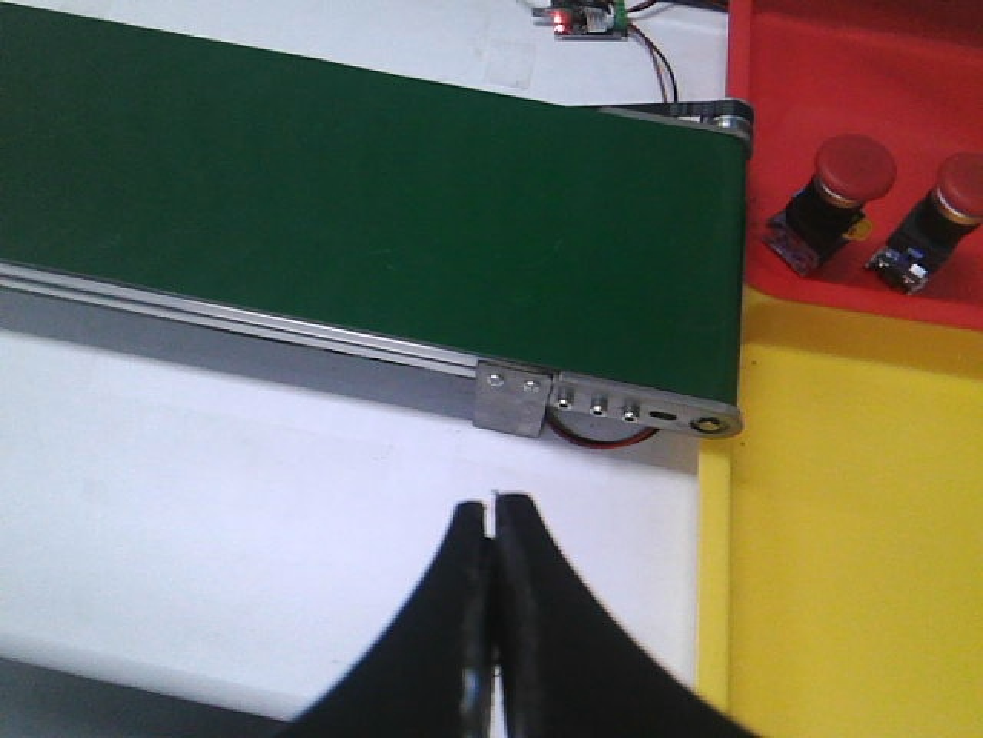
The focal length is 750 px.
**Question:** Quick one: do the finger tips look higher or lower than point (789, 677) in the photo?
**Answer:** Higher.

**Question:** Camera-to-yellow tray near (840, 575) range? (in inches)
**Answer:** 13.9 inches.

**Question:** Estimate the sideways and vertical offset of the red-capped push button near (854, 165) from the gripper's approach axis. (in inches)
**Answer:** Right 6.7 inches / up 1.0 inches.

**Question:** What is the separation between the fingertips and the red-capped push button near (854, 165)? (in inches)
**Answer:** 12.7 inches.

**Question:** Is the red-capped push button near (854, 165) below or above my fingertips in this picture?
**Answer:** Above.

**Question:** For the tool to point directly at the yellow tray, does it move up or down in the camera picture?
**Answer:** Down.

